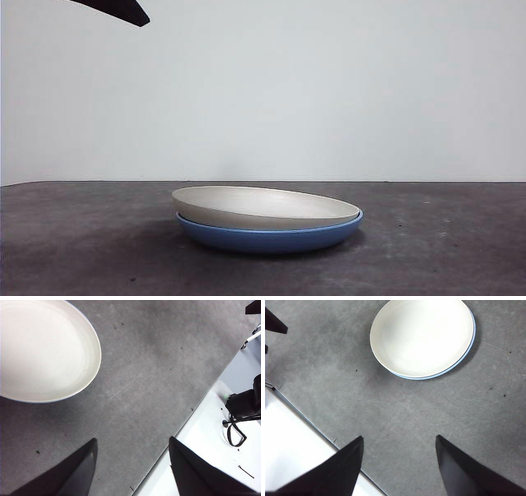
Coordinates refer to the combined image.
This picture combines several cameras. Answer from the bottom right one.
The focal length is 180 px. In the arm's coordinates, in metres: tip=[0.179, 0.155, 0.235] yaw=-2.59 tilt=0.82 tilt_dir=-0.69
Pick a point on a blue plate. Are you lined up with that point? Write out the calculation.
Blue plate: pixel (469, 348)
Where the gripper would land, going straight down: (440, 461)
Offset right in the picture ≈ 0.069 m
Offset up in the picture ≈ 0.189 m
Picture right, in the arm's axes = (cos(yaw), sin(yaw)) = (cos(-2.59), sin(-2.59)) = (-0.852, -0.524)
Picture up, in the arm's axes = (-sin(yaw), cos(yaw)) = (0.524, -0.852)
Move = offset right × picture right + offset up × picture up = 0.069 × (-0.852, -0.524) + 0.189 × (0.524, -0.852) = (0.040, -0.197) m
New position = tip + move = (0.179, 0.155) + (0.040, -0.197) = (0.219, -0.042) m
Length of the move = √(0.040² + (-0.197)²) = 0.201 m
Lined up (within 0.02 m)? 0.201 ≥ 0.02, so no
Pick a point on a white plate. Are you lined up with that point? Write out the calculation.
White plate: pixel (422, 337)
Where the gripper would land, going straight down: (440, 461)
Offset right in the picture ≈ -0.015 m
Offset up in the picture ≈ 0.246 m
Picture right, in the arm's axes = (cos(yaw), sin(yaw)) = (cos(-2.59), sin(-2.59)) = (-0.852, -0.524)
Picture up, in the arm's axes = (-sin(yaw), cos(yaw)) = (0.524, -0.852)
Move = offset right × picture right + offset up × picture up = -0.015 × (-0.852, -0.524) + 0.246 × (0.524, -0.852) = (0.142, -0.202) m
New position = tip + move = (0.179, 0.155) + (0.142, -0.202) = (0.321, -0.047) m
Length of the move = √(0.142² + (-0.202)²) = 0.247 m
Lined up (within 0.02 m)? 0.247 ≥ 0.02, so no
